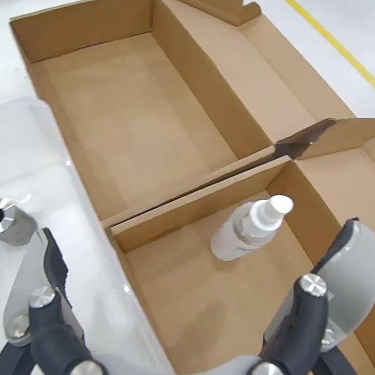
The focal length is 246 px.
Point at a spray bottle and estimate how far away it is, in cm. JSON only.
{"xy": [249, 229], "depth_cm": 19.4}
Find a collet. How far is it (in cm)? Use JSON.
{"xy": [3, 217], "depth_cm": 23.0}
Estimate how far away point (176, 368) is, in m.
0.243
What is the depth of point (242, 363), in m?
0.061
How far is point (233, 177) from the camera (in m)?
0.252
